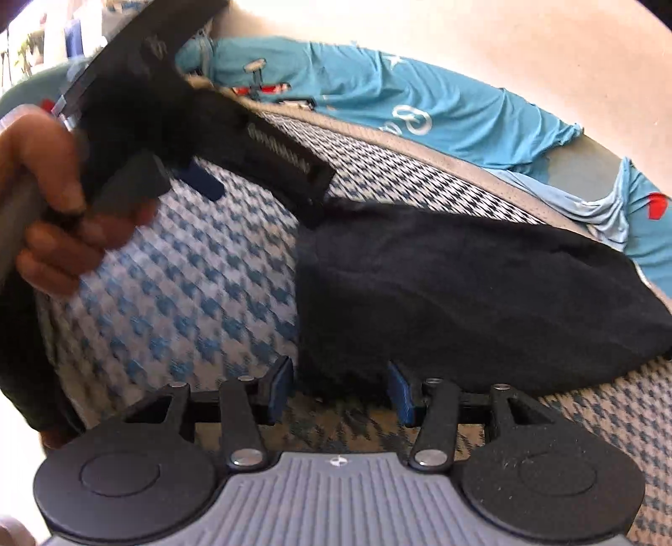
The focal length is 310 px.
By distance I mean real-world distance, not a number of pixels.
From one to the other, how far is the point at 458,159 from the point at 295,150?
0.410 meters

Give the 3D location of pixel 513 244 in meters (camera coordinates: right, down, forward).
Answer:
(0.183, -0.049, 0.289)

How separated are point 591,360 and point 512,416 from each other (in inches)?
8.26

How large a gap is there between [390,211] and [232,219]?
0.479ft

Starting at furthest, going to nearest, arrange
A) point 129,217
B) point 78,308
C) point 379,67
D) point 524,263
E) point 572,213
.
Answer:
point 379,67, point 572,213, point 524,263, point 78,308, point 129,217

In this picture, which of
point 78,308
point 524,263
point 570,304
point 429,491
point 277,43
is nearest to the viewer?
point 429,491

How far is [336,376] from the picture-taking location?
0.472 feet

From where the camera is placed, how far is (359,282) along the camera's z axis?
20.5 centimetres

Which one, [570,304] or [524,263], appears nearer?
[570,304]

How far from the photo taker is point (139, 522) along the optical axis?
0.033 m

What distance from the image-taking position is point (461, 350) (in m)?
0.179

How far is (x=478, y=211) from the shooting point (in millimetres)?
360

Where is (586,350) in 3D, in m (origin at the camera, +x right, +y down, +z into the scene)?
(0.213, 0.050, 0.202)

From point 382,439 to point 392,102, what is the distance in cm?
53.8

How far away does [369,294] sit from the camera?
19.6 centimetres

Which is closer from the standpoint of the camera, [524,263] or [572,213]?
[524,263]

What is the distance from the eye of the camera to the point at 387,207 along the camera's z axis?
292 mm

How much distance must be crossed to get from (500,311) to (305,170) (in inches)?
7.00

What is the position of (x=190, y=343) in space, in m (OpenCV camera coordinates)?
(-0.083, 0.029, 0.160)

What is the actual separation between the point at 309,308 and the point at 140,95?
146 mm

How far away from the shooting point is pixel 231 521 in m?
0.039

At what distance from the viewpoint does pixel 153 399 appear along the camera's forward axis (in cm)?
7.5
